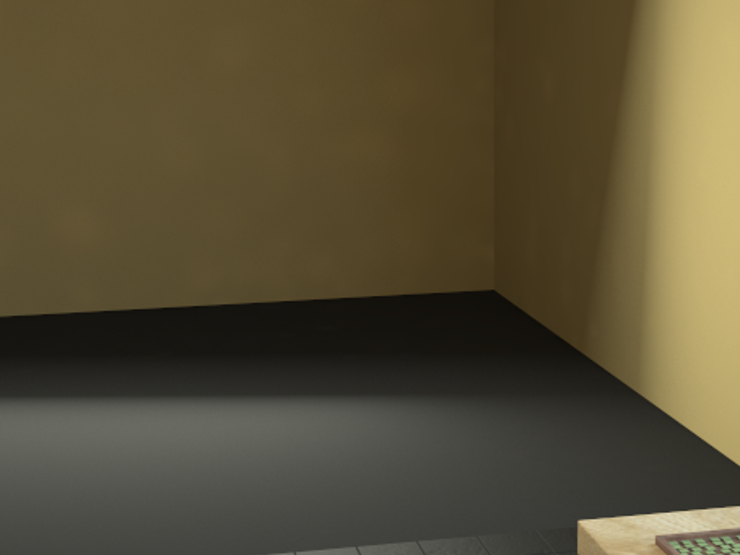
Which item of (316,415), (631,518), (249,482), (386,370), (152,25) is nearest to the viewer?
(631,518)

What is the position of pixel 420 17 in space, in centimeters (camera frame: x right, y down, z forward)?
(22, -115, 636)

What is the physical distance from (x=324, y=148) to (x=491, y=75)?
83 cm

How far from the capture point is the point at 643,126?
15.6 ft

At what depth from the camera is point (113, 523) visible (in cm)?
380

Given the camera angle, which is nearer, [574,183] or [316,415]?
[316,415]

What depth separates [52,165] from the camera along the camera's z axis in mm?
6175

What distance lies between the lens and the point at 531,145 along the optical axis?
5.98m

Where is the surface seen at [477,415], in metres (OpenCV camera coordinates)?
(0.35, 0.45, 4.70)

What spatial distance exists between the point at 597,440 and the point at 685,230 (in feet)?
2.31

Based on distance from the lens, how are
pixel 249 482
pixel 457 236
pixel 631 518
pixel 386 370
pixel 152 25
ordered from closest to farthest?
pixel 631 518, pixel 249 482, pixel 386 370, pixel 152 25, pixel 457 236

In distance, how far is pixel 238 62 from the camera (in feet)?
20.5

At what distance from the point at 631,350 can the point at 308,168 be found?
198cm

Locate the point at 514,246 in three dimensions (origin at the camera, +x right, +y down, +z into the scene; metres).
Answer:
(0.63, -0.14, 6.29)

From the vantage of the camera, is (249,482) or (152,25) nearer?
(249,482)

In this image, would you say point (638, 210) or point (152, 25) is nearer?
point (638, 210)

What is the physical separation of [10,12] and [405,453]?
9.35ft

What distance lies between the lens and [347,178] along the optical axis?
6.43m

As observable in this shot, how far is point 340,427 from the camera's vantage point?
181 inches

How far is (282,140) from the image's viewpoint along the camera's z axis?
635 centimetres

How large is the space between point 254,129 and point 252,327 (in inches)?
36.2

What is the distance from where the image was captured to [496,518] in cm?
379

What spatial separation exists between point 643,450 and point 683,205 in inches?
30.1
